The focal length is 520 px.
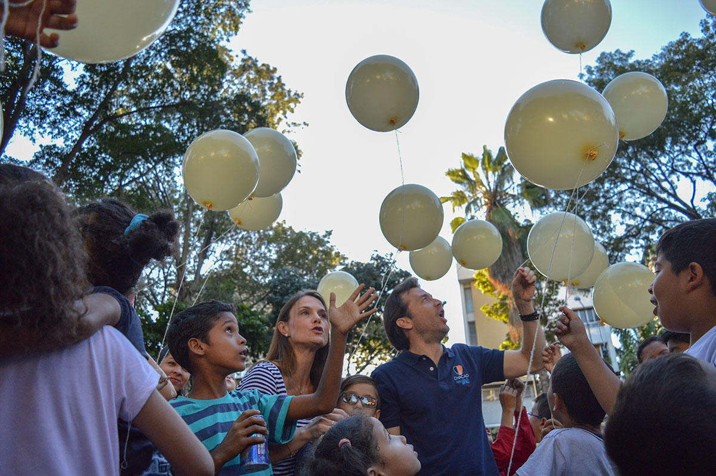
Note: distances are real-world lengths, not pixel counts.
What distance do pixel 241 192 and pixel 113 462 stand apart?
2748mm

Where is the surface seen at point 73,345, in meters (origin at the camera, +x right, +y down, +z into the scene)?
(-0.68, 0.26, 1.25)

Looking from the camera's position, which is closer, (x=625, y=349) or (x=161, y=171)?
(x=161, y=171)

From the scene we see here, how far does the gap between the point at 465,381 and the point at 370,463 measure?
1276 millimetres

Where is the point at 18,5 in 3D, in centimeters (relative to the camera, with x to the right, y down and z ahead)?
(-86, -59, 132)

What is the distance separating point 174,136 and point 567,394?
1203 cm

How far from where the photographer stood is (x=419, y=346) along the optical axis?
315cm

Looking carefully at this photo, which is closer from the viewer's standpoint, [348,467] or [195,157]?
[348,467]

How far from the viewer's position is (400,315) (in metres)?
3.30

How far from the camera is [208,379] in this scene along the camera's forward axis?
90.2 inches

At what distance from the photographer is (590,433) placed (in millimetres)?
2252

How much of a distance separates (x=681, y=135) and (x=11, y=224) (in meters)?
15.2

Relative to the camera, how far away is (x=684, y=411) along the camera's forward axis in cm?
99

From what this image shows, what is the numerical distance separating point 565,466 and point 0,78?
1067cm

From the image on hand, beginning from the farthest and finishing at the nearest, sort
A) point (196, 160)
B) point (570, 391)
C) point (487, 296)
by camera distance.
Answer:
point (487, 296), point (196, 160), point (570, 391)

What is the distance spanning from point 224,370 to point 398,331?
1266 mm

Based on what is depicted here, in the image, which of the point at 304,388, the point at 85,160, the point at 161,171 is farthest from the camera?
the point at 161,171

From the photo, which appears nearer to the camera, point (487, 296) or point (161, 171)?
point (161, 171)

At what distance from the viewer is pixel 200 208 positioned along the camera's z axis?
15031mm

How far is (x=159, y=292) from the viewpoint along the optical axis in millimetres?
14523

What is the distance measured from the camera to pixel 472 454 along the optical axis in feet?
8.73

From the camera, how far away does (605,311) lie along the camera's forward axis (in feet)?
13.8

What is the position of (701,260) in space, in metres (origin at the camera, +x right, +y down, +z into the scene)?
(1.21, 0.08, 1.83)
